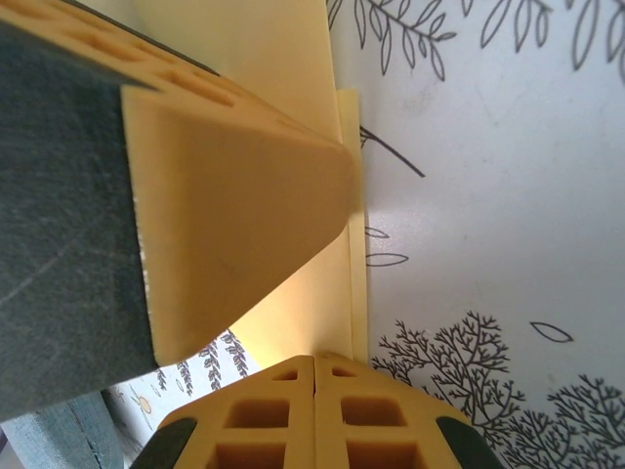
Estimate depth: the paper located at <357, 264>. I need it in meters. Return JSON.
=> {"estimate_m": 0.078}
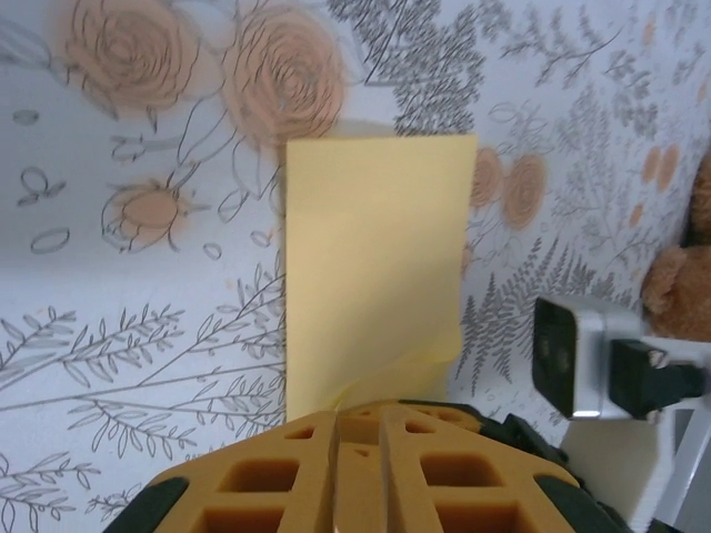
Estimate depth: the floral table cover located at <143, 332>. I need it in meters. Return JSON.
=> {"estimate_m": 0.123}
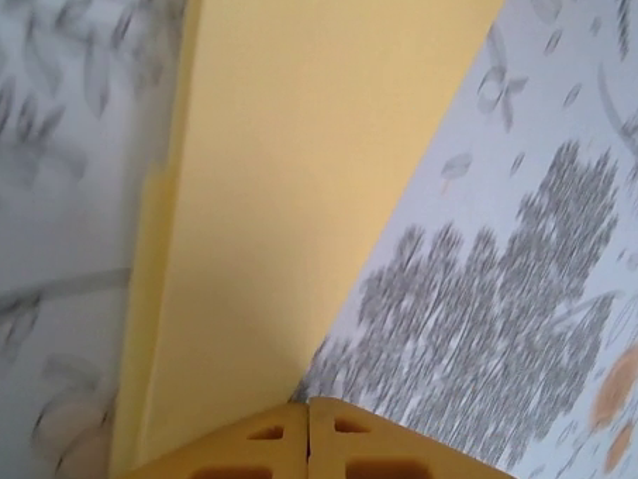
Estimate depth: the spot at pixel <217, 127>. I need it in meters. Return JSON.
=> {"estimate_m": 0.067}
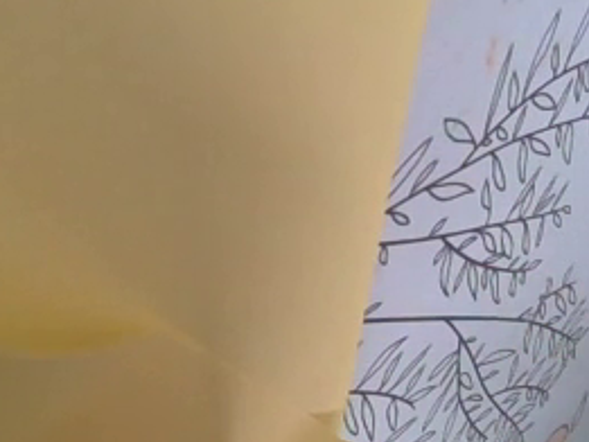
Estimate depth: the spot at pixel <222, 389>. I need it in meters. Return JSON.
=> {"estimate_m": 0.082}
